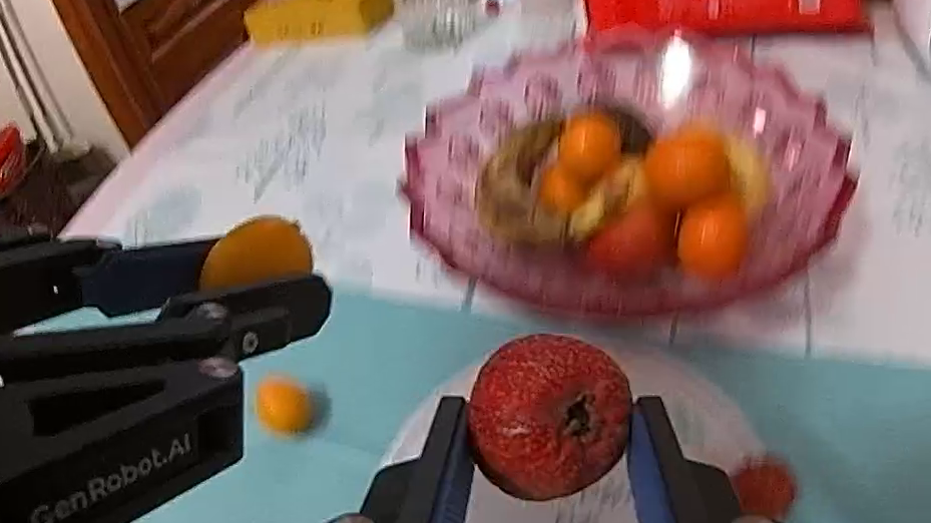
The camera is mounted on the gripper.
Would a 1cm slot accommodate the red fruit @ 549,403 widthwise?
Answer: No.
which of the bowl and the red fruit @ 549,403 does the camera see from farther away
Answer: The bowl.
